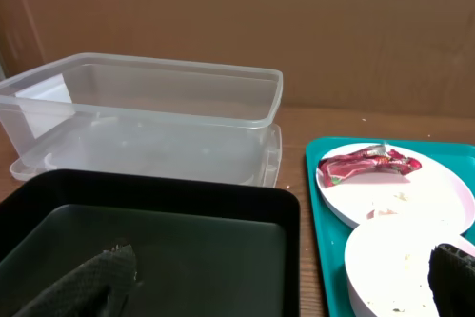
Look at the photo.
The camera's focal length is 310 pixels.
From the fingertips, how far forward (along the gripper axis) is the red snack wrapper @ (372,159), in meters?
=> Something like 0.274 m.
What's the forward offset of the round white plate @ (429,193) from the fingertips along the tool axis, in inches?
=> Roughly 9.9 in ahead of the tips.
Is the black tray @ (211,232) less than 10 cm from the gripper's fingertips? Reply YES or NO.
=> NO
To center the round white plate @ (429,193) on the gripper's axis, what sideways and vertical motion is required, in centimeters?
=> Move 18.4 cm right and 15.2 cm down.
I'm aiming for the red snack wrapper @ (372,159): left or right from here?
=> It's right for the red snack wrapper @ (372,159).
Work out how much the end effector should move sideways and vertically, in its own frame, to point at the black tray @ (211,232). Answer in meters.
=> Move the gripper 0.073 m left and 0.145 m down.
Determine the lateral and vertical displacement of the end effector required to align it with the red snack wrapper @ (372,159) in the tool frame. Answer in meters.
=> Go 0.112 m right and 0.114 m down.
